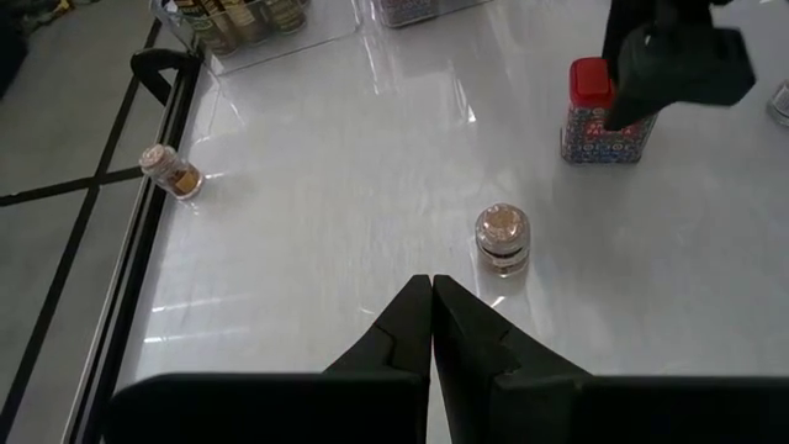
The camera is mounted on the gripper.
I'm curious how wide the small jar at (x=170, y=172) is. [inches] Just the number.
1.5
